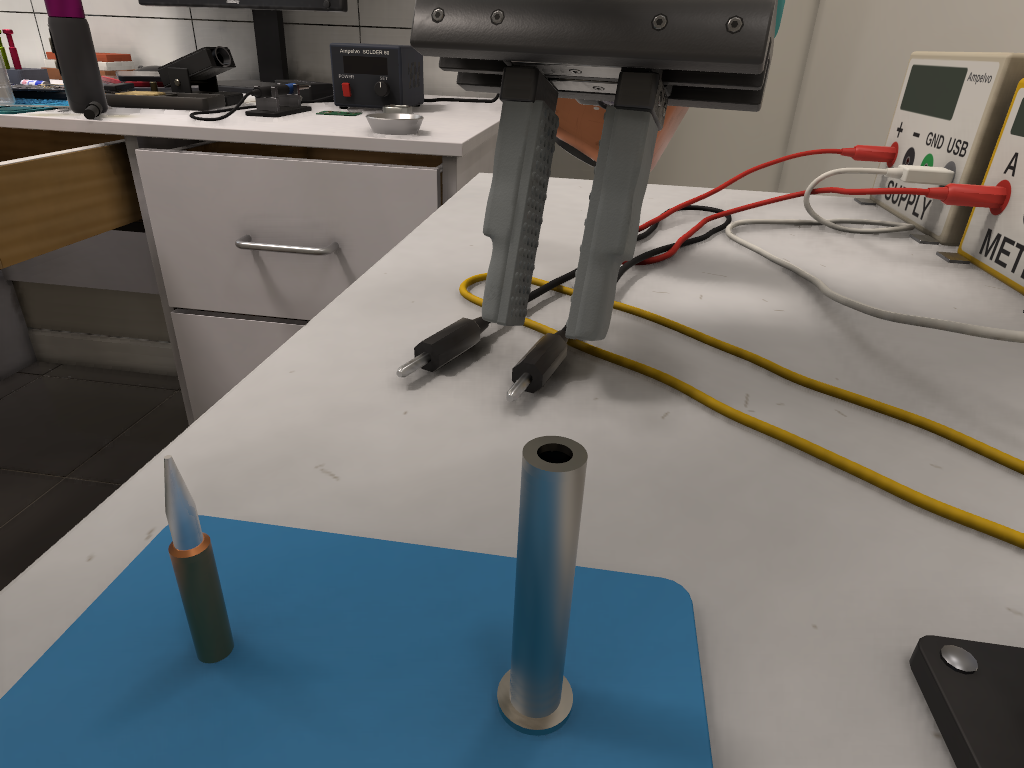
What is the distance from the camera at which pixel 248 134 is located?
79.3 centimetres

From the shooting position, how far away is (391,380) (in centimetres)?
22.7

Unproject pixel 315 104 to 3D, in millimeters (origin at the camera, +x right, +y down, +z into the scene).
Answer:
(-334, -475, 1105)

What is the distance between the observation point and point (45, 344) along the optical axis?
6.051ft

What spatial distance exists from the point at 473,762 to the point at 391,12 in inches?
58.95

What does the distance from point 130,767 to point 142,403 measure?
1.826m

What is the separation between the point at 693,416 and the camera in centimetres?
21.3

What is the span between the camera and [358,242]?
83.5 centimetres

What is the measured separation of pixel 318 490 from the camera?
6.73 inches

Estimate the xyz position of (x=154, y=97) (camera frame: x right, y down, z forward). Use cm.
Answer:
(-51.6, -41.4, 93.9)

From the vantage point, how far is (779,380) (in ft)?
0.784

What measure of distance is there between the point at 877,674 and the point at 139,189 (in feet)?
3.207

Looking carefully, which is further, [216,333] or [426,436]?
[216,333]

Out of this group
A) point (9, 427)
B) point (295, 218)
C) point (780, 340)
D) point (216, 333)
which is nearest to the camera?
point (780, 340)

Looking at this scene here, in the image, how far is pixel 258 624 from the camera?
127 millimetres

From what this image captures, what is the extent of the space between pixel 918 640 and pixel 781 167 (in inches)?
55.56

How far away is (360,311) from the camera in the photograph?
28.3 cm

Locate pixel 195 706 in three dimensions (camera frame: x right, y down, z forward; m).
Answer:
(-0.054, 0.055, 0.111)

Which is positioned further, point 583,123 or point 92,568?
point 583,123

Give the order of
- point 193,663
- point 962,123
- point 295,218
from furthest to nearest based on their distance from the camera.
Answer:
point 295,218
point 962,123
point 193,663

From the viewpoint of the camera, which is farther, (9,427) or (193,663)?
(9,427)

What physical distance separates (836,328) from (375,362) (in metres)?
0.200

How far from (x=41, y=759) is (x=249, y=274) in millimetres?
852
